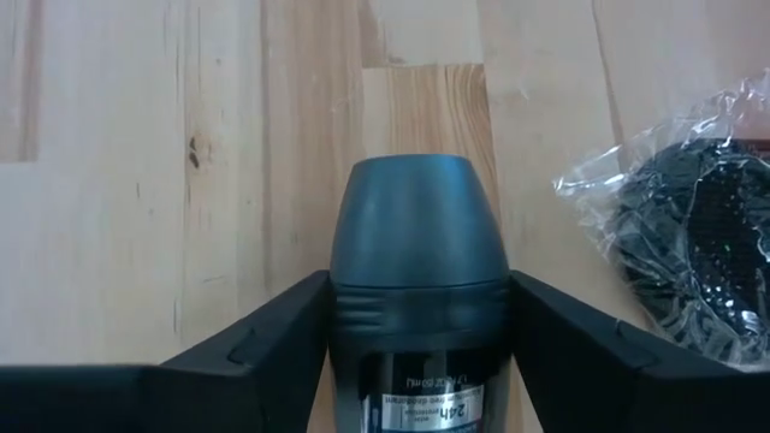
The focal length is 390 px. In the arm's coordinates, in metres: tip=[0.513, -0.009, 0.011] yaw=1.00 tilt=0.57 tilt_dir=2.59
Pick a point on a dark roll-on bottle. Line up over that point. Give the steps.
Dark roll-on bottle: pixel (421, 280)
Spot straight below the gripper: (423, 288)
Gap right in the picture: about -0.003 m
Gap up in the picture: about 0.001 m
Picture right, in the arm's axes = (cos(yaw), sin(yaw)) = (cos(1.00), sin(1.00)) = (0.540, 0.841)
Picture up, in the arm's axes = (-sin(yaw), cos(yaw)) = (-0.841, 0.540)
Move = gap right * picture right + gap up * picture up = -0.003 * (0.540, 0.841) + 0.001 * (-0.841, 0.540) = (-0.002, -0.002) m
Goal = tip + move = (0.513, -0.009) + (-0.002, -0.002) = (0.511, -0.011) m
Length of the move = sqrt((-0.002)^2 + (-0.002)^2) = 0.003 m
Lined up to begin with (within 0.02 m)? 0.003 < 0.02, so yes
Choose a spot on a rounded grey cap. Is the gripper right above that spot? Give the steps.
Rounded grey cap: pixel (418, 239)
Spot straight below the gripper: (423, 288)
Gap right in the picture: about -0.003 m
Gap up in the picture: about 0.010 m
Picture right, in the arm's axes = (cos(yaw), sin(yaw)) = (cos(1.00), sin(1.00)) = (0.540, 0.841)
Picture up, in the arm's axes = (-sin(yaw), cos(yaw)) = (-0.841, 0.540)
Move = gap right * picture right + gap up * picture up = -0.003 * (0.540, 0.841) + 0.010 * (-0.841, 0.540) = (-0.010, 0.003) m
Goal = tip + move = (0.513, -0.009) + (-0.010, 0.003) = (0.503, -0.006) m
Length of the move = sqrt((-0.010)^2 + 0.003^2) = 0.010 m
Lined up (within 0.02 m)? 0.010 < 0.02, so yes
